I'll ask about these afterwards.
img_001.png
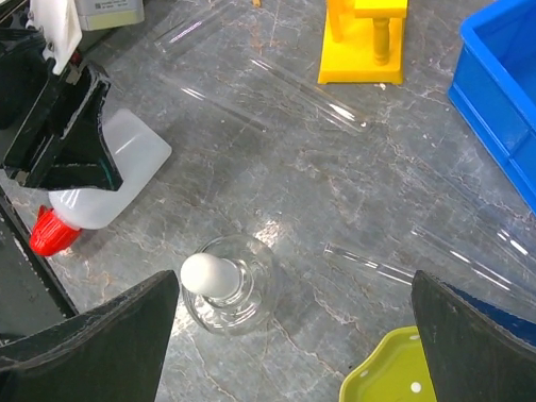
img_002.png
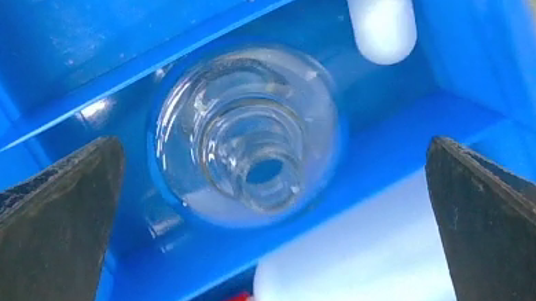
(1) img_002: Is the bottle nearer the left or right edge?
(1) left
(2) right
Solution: (2) right
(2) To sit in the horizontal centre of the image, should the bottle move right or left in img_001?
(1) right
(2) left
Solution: (1) right
